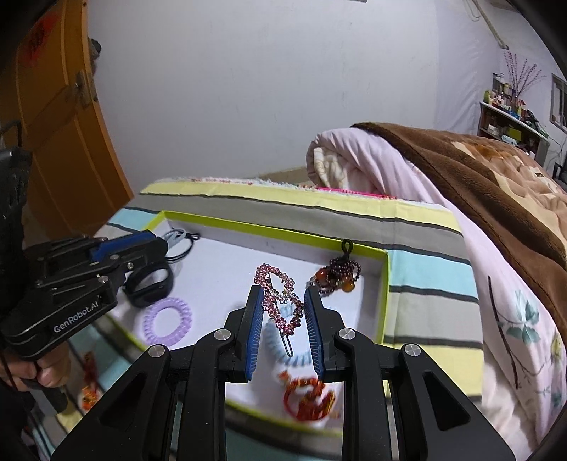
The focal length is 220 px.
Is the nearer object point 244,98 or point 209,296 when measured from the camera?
point 209,296

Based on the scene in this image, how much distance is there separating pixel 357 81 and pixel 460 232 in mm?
1169

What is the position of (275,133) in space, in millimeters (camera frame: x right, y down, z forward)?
(-33, -583, 1124)

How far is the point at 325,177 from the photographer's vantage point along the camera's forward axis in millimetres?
535

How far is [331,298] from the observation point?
18.5 centimetres

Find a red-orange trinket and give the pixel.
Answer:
[87,390]

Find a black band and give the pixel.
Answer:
(149, 285)

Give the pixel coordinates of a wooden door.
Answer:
(60,117)

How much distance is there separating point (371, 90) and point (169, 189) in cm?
124.5

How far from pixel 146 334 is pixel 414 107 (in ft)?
5.55

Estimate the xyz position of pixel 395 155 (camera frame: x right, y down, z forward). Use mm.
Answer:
(242, -176, 395)

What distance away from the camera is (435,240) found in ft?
0.69

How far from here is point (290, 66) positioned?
0.87m

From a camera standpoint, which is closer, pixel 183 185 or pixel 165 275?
pixel 165 275

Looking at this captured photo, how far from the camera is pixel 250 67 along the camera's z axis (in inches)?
33.15

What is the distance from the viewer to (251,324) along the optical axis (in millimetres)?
87

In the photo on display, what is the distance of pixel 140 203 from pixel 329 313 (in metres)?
0.42

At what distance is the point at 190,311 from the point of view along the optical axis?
0.599 ft

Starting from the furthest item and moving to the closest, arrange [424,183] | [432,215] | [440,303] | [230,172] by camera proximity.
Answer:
[230,172] > [424,183] > [432,215] > [440,303]

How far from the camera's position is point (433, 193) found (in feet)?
1.06

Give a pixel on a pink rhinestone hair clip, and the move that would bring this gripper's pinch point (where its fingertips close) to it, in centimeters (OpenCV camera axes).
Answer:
(280,301), offset (-0.2, 0.2, 0.0)
